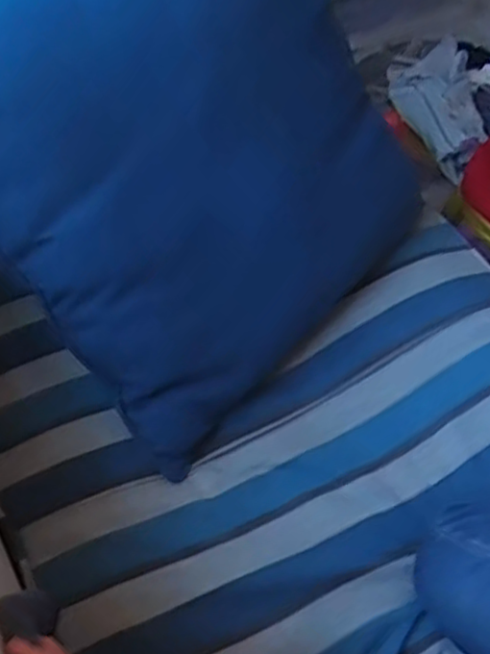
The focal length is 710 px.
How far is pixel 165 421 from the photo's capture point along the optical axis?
0.712m

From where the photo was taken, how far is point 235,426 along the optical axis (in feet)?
2.455

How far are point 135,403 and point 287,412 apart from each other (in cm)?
18.0

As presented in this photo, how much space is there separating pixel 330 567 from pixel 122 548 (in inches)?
7.96

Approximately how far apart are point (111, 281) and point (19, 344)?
0.667 feet

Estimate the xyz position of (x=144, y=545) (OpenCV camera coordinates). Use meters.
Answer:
(-0.099, 0.214, 0.665)

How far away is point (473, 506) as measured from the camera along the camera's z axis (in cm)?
65.2

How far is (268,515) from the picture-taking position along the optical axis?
0.694 metres

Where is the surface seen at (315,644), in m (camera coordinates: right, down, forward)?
(0.063, 0.283, 0.599)

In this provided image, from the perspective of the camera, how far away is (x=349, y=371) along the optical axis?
83.3cm

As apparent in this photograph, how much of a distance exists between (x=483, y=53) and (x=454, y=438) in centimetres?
175.3

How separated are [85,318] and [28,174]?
13.1cm

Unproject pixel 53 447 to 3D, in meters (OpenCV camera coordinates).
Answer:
(-0.198, 0.126, 0.712)

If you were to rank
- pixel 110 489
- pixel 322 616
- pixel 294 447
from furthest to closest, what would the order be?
pixel 294 447
pixel 110 489
pixel 322 616

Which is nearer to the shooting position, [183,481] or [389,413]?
[183,481]

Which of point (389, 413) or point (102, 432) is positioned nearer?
point (102, 432)

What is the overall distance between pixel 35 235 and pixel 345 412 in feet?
1.285

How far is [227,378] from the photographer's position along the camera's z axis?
74.5 cm

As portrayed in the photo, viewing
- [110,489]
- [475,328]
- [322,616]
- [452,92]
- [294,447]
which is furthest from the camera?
[452,92]

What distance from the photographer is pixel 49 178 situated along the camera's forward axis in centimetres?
60.9

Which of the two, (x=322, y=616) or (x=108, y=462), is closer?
(x=322, y=616)

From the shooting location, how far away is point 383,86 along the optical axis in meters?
2.030

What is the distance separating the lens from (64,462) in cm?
70.9
